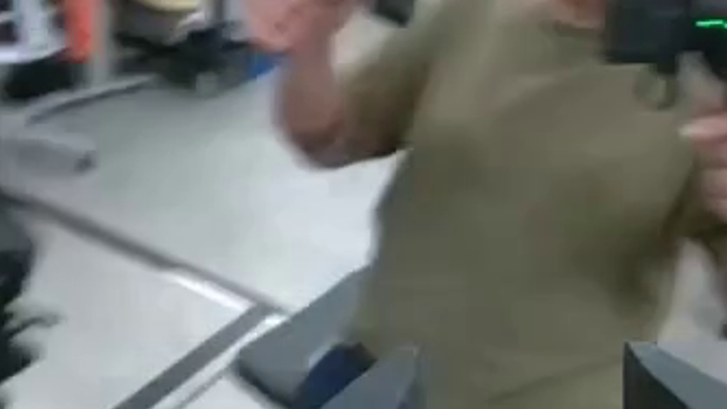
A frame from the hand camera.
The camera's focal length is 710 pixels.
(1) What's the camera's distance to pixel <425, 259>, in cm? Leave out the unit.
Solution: 65.5
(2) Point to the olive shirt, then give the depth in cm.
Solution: <512, 268>, 61.0 centimeters
